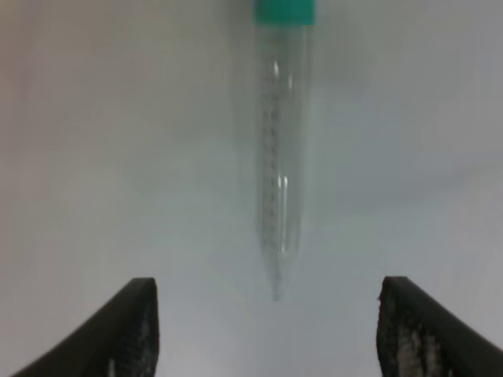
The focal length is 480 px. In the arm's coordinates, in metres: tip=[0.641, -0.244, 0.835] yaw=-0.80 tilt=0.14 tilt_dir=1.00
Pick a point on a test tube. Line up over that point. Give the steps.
Test tube: pixel (280, 157)
Where the gripper would land: (259, 206)
Error right in the image ≈ 0.009 m
Error up in the image ≈ 0.022 m
Image right, in the arm's axes = (cos(yaw), sin(yaw)) = (cos(-0.80), sin(-0.80)) = (0.697, -0.717)
Image up, in the arm's axes = (-sin(yaw), cos(yaw)) = (0.717, 0.697)
Move = error right * image right + error up * image up = 0.009 * (0.697, -0.717) + 0.022 * (0.717, 0.697) = (0.022, 0.009) m
Target = tip + move = (0.641, -0.244) + (0.022, 0.009) = (0.663, -0.235) m
Distance to move = sqrt(0.022^2 + 0.009^2) = 0.024 m
Lined up before moving (within 0.02 m)? 0.024 >= 0.02, so no
